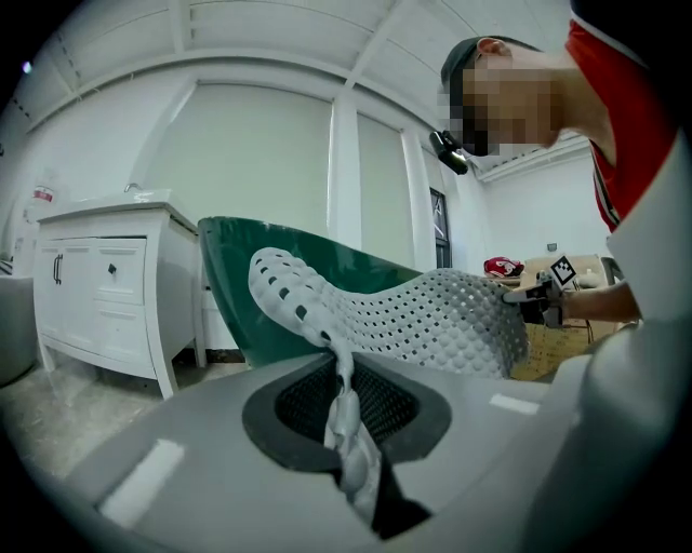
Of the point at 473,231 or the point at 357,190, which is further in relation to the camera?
the point at 473,231

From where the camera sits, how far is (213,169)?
86.3cm

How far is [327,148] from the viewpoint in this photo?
1222 millimetres

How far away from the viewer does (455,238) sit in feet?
6.86

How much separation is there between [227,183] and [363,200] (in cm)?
110.5

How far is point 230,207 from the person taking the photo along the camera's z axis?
37.35 inches

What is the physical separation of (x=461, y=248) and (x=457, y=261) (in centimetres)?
19.3

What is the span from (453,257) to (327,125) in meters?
2.29

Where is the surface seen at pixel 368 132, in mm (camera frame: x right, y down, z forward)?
(261, -1518, 1395)

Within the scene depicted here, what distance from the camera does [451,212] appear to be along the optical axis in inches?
83.24

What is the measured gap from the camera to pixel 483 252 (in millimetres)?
2171

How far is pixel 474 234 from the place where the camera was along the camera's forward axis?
2.01m

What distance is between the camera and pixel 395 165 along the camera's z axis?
1550mm

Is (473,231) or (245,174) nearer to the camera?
(245,174)

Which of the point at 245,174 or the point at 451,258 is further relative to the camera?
the point at 451,258

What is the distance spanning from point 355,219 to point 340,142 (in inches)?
27.56

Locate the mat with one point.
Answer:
(433,319)

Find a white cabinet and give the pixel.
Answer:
(98,293)

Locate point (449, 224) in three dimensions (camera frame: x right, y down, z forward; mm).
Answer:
(1596, -771, 2156)
